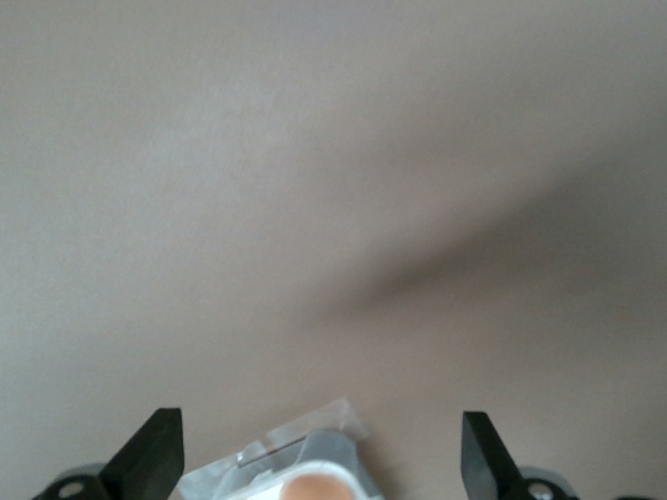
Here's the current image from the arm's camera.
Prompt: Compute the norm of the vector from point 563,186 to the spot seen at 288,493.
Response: 21.8 cm

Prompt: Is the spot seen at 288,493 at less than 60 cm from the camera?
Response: yes

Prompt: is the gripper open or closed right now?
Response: it's open

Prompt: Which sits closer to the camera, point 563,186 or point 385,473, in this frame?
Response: point 563,186

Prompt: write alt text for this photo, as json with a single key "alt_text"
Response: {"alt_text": "a white and grey object with clear plastic and a round orange-tan part, between two black gripper fingers over a plain beige surface"}

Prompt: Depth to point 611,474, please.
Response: 27.6 cm

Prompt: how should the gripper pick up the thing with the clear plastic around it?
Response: close on it gently from both sides so the clear plastic doesn't get crushed.

